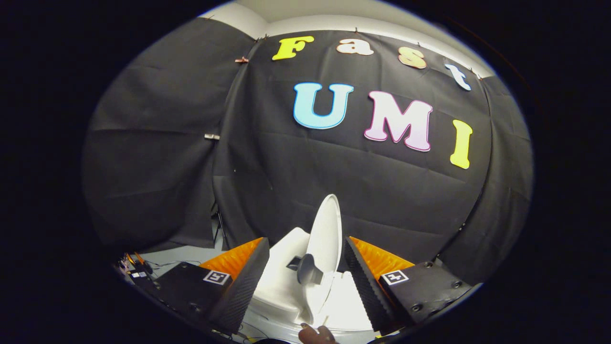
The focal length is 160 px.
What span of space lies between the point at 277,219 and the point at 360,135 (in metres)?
0.71

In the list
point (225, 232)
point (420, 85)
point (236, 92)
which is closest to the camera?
point (420, 85)

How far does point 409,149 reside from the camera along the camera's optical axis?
2.077 ft

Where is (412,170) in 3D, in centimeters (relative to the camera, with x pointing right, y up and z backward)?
(49.1, 4.5, -64.0)

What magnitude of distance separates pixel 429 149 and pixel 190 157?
135.0 centimetres

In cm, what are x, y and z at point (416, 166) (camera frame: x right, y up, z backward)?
(51.7, 6.4, -63.1)

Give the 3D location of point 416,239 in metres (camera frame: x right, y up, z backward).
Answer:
(0.596, -0.395, -0.669)

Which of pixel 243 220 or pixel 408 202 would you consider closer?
pixel 408 202

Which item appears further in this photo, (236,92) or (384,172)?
(236,92)

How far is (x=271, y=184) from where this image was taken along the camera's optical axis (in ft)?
2.91

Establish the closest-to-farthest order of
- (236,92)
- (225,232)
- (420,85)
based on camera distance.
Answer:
1. (420,85)
2. (236,92)
3. (225,232)

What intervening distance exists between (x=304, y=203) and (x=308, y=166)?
0.747ft

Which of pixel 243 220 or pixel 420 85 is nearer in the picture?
pixel 420 85

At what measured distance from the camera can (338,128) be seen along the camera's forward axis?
72.7 cm

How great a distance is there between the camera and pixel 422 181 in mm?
629

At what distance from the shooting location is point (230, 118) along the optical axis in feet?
3.00

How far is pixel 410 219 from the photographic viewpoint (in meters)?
0.67

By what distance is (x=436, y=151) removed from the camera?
0.59 metres

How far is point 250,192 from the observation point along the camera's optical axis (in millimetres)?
966

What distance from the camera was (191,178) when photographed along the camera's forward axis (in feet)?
2.63

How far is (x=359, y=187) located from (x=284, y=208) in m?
0.44

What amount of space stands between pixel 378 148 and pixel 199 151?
104.0cm

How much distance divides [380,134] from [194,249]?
157.2 centimetres
